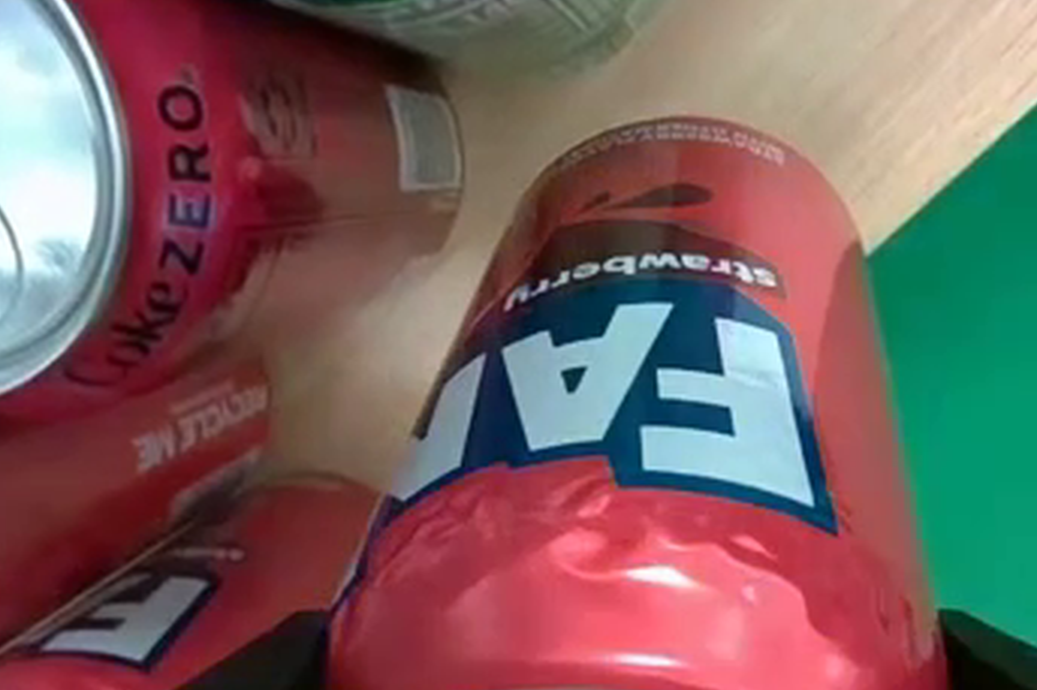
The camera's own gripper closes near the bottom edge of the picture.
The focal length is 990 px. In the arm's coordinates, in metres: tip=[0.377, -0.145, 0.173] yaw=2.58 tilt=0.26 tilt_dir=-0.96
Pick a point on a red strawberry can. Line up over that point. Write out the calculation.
Red strawberry can: pixel (634, 564)
Spot straight below the gripper: (648, 662)
Error right in the image ≈ 0.001 m
Error up in the image ≈ 0.019 m
Image right, in the arm's axes = (cos(yaw), sin(yaw)) = (cos(2.58), sin(2.58)) = (-0.846, 0.533)
Image up, in the arm's axes = (-sin(yaw), cos(yaw)) = (-0.533, -0.846)
Move = error right × image right + error up × image up = 0.001 × (-0.846, 0.533) + 0.019 × (-0.533, -0.846) = (-0.011, -0.016) m
New position = tip + move = (0.377, -0.145) + (-0.011, -0.016) = (0.366, -0.161) m
Length of the move = √((-0.011)² + (-0.016)²) = 0.019 m
Already lined up (within 0.02 m)? 0.019 < 0.02, so yes
